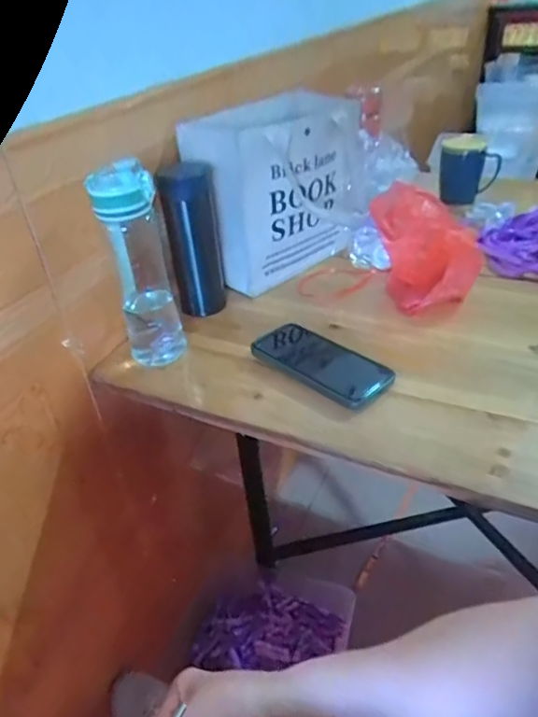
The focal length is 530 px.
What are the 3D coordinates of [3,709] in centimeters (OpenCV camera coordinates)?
(-32.1, 42.5, 63.7)

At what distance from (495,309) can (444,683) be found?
48.5 cm

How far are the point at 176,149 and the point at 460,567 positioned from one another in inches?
42.80

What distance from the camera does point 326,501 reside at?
1.349 metres

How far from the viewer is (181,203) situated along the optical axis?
26.35 inches

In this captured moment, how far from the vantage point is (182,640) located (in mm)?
1023

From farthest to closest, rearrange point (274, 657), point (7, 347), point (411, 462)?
point (274, 657)
point (7, 347)
point (411, 462)

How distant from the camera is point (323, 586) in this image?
1057 millimetres

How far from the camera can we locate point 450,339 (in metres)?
0.639

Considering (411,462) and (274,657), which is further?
(274,657)

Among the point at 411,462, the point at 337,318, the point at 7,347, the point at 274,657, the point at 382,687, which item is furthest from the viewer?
the point at 274,657

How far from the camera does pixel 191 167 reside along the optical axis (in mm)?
715

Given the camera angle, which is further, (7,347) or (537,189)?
(537,189)

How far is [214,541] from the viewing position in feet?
3.885

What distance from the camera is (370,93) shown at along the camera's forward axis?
98.6cm

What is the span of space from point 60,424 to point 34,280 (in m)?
0.180

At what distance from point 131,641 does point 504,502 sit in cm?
74.8

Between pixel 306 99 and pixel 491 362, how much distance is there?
0.474 meters

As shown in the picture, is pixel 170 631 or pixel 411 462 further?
pixel 170 631

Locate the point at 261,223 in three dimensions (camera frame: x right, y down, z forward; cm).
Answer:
(-1.0, -18.9, 73.9)

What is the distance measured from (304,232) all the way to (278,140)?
14.8 centimetres

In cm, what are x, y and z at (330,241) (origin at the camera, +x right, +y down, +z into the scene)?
(10.0, -19.1, 85.9)

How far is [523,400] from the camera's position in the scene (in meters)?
0.547
